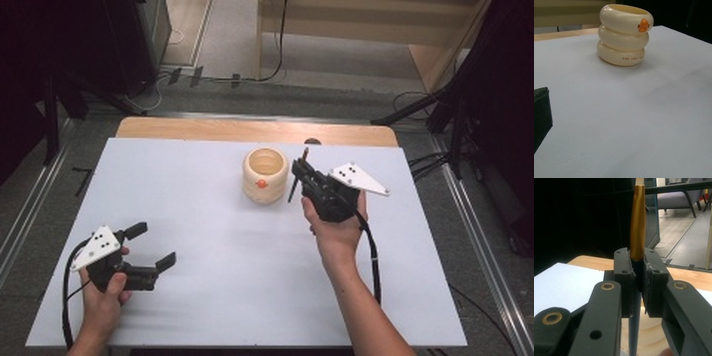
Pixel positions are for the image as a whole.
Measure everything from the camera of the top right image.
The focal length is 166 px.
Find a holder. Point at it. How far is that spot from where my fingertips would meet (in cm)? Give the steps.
Where the fingertips would meet: at (630, 94), depth ≈ 11.2 cm
Holder: at (625, 34), depth ≈ 29.6 cm
Forward = object depth - fingertip depth = 29.6 - 11.2 = 18.4 cm
Right of the fingertips ≈ 0.8 cm
Down from the fingertips ≈ -10.4 cm
Distance = √(forward² + right² + down²) = √(18.4² + 0.8² + (-10.4)²) = 21.2 cm
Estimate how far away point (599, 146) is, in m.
0.179
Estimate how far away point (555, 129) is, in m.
0.188
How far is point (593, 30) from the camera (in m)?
0.558
